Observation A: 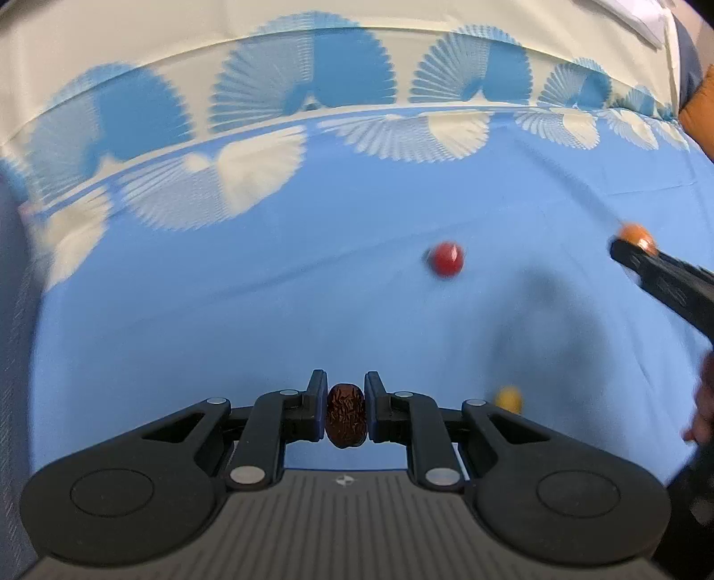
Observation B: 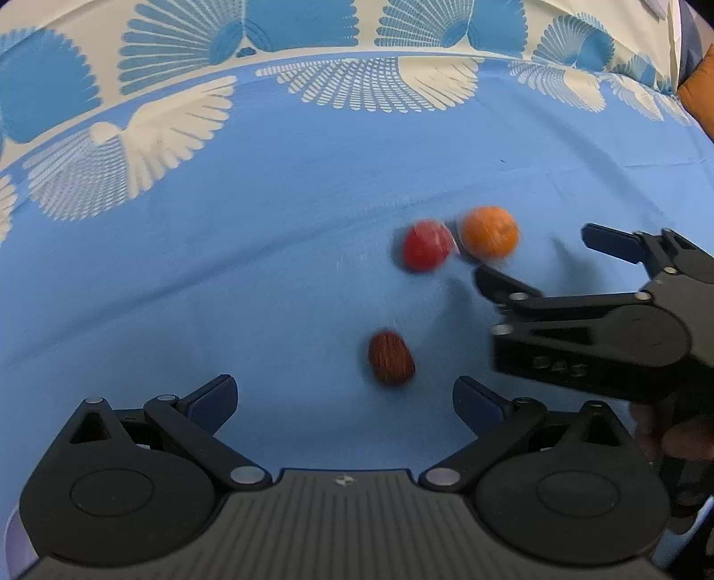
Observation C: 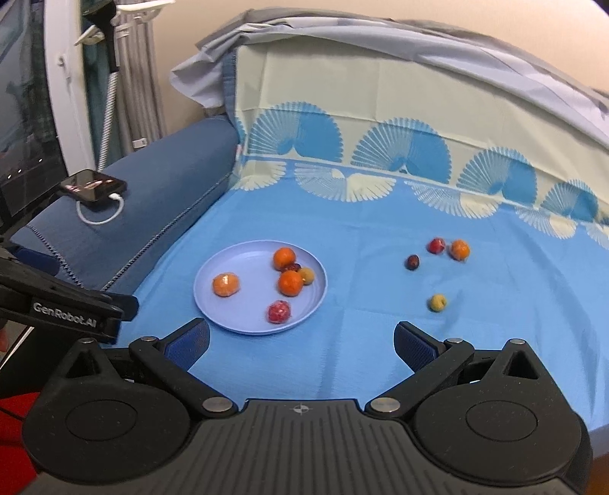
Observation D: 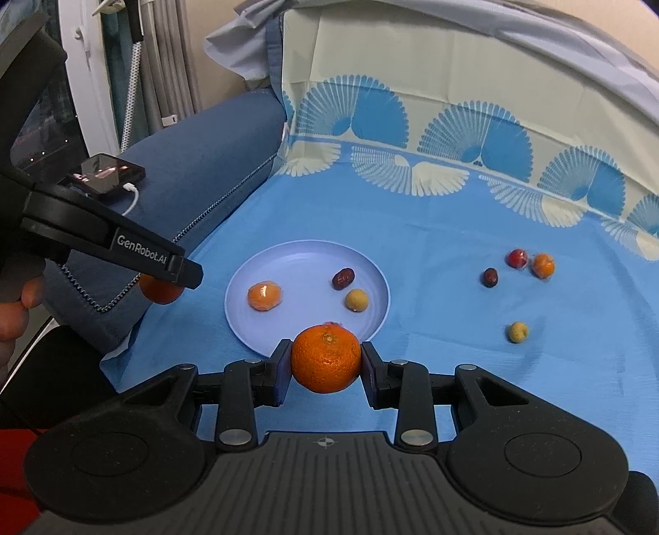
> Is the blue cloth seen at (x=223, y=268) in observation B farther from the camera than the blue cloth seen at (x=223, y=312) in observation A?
no
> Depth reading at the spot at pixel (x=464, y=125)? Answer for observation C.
60.5 centimeters
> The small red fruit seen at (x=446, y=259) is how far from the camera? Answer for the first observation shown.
30.0 centimeters
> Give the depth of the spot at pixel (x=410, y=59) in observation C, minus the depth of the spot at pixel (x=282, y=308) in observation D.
18.8 centimeters
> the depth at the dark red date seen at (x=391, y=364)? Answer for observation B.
16.8 centimeters
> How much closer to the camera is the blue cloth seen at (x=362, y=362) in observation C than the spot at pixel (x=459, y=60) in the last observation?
16.7 centimeters
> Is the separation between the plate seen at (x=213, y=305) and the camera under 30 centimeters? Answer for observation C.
no
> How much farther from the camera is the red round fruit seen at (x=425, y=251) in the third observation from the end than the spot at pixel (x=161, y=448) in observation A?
12.8 centimeters
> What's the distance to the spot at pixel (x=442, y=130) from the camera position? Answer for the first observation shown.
43.0 centimeters
